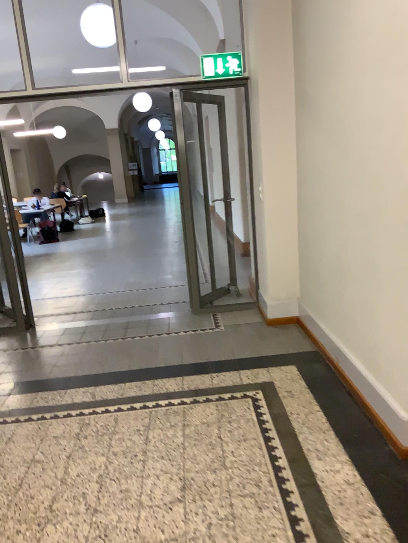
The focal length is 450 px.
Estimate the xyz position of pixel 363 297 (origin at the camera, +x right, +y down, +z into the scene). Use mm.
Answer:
(900, 177, 2537)

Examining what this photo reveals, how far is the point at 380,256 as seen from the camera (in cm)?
229

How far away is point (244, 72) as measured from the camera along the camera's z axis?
4027 millimetres

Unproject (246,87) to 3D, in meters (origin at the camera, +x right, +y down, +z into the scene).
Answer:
(0.39, -1.61, 4.06)

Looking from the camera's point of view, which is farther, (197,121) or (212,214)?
(212,214)

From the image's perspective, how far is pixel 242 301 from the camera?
15.1 ft

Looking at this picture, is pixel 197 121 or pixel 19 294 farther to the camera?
pixel 19 294

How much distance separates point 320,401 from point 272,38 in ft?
9.11

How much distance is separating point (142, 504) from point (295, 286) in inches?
95.6

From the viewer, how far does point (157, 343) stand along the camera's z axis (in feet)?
12.5

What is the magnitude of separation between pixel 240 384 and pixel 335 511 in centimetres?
120

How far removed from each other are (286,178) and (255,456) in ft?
7.58

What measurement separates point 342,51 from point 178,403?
2.28 metres

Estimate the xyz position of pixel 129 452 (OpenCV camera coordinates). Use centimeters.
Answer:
(-39, 98, 238)

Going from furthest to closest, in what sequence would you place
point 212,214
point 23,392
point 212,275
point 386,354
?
point 212,275 → point 212,214 → point 23,392 → point 386,354

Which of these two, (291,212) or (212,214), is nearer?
(291,212)

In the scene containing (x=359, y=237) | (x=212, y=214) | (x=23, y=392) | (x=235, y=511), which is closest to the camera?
(x=235, y=511)

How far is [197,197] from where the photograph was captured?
4.30 meters

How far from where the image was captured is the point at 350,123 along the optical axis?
8.15 feet

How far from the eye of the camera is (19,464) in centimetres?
235

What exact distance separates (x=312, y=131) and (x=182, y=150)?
1.36 meters

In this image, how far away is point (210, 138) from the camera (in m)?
4.17

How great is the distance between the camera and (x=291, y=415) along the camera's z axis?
2.58 metres
